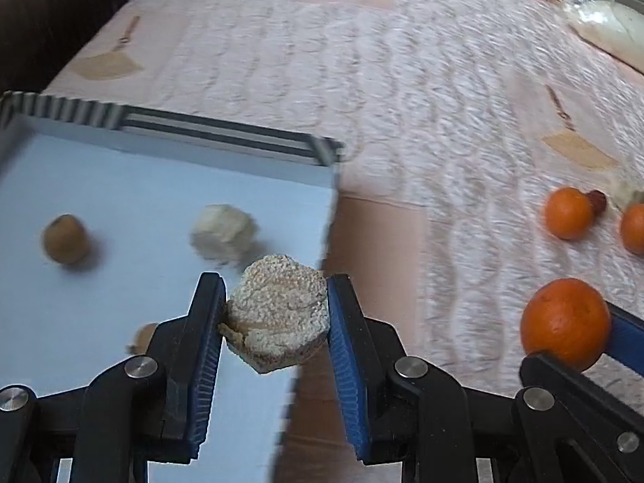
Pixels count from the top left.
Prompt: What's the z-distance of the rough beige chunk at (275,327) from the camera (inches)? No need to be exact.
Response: 4 inches

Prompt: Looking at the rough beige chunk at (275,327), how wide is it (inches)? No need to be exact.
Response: 1 inch

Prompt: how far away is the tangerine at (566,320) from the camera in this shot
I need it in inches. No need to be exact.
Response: 4 inches

